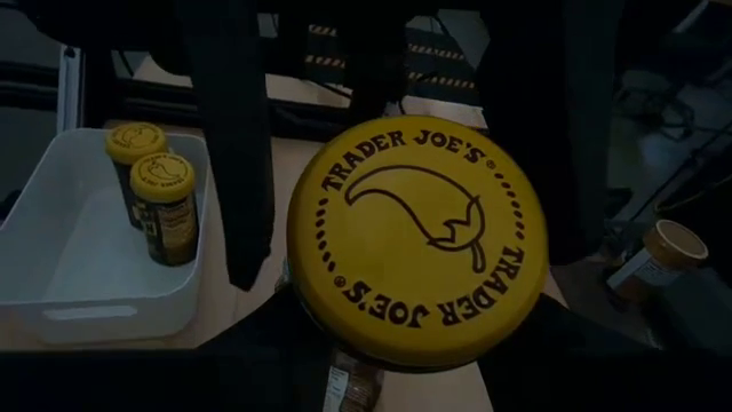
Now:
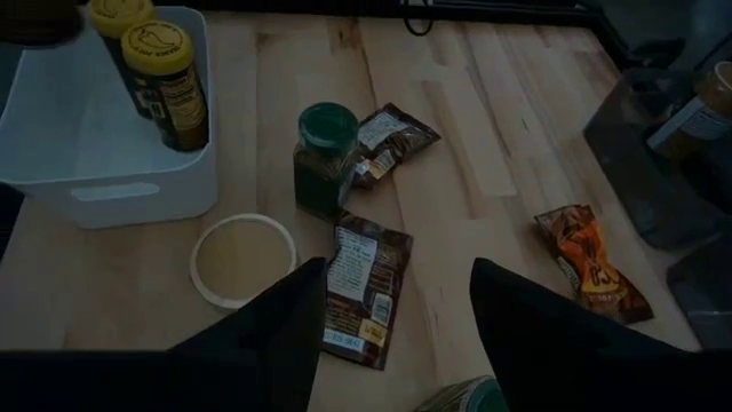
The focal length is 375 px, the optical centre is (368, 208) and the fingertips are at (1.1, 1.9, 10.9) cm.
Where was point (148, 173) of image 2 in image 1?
[129, 298]
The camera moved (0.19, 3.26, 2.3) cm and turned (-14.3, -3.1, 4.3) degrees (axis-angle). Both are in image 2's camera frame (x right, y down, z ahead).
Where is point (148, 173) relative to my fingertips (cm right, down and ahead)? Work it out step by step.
Same point in image 1: (129, 298)
Lens distortion: small
Corrected for the turn = (129, 298) rotated by (14.3, 3.1, -4.3) degrees = (167, 217)
Shift in y = 217 - 173 = 44 px
Pixels from centre = 217 - 208 = 9 px
Depth = (focal length * move down - pixels from centre * move ahead) / shift = (375 * 3.26 - 9 * 2.3) / 44 = (1222.5 - 20.7) / 44 = 1201.8 / 44 = 27.3 cm
Right of the camera ~ -16.3 cm
Down from the camera ~ -2.6 cm
Offset = (right, down, depth) - fingertips = (-16.3, -2.6, 27.3) - (1.1, 1.9, 10.9) = (-17.4, -4.5, 16.4) cm
Between the fingers? no
